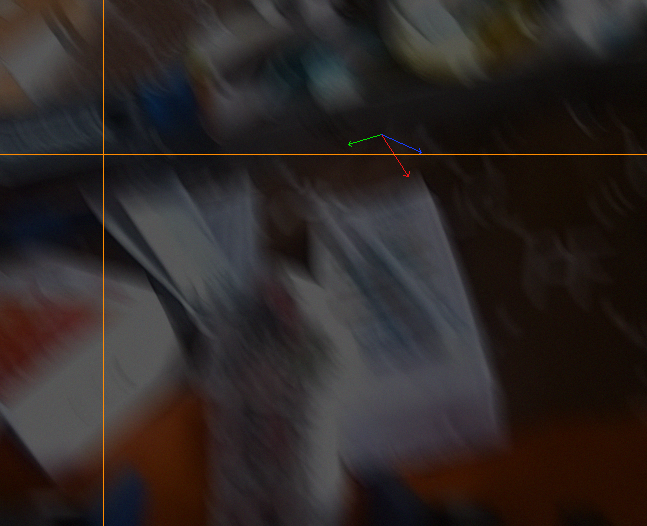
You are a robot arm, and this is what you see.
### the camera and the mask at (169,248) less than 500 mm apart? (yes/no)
Yes.

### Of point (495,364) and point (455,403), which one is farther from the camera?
Probably point (495,364).

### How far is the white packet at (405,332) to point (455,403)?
Roughly 29 mm.

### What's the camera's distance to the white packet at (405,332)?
Close to 174 mm.

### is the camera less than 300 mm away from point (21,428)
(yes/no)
Yes.

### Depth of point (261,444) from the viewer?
It's 155 mm away.

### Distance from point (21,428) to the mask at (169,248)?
Roughly 90 mm in a straight line.

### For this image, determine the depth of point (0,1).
Estimated at 1451 mm.

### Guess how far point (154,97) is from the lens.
About 431 mm from the camera.

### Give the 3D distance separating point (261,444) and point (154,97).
approx 353 mm

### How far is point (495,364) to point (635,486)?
It's about 69 mm.

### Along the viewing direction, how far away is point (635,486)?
129 mm from the camera.

